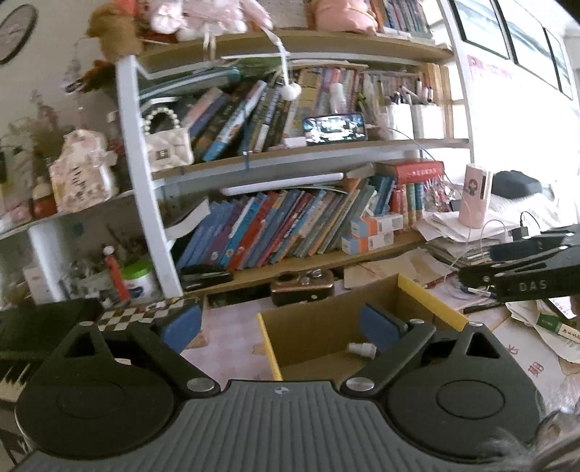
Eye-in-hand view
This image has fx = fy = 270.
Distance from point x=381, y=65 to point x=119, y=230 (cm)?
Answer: Just about 97.0 centimetres.
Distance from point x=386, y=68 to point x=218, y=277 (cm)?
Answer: Just about 77.6 centimetres.
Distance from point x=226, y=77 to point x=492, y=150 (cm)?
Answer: Just about 135.1 centimetres.
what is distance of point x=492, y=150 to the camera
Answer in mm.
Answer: I'd estimate 1039 millimetres.
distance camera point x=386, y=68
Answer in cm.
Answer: Point x=386, y=68 sits about 65.6 centimetres away.
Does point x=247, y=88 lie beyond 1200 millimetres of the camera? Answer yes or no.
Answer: No
